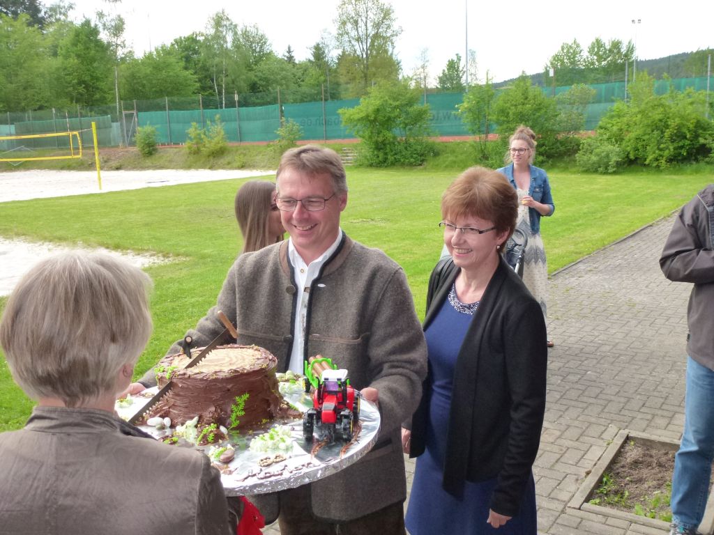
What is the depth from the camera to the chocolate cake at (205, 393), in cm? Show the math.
Edges: (151, 406), (275, 416)
True span parallel to the image plane ≈ 23.8 cm
Span in the image = sqrt((275 - 151)^2 + (416 - 406)^2) = 124 px
Focal length ≈ 680 px
Depth = focal length * true span / span in the image = 680 * 23.8 / 124 = 130.5 cm
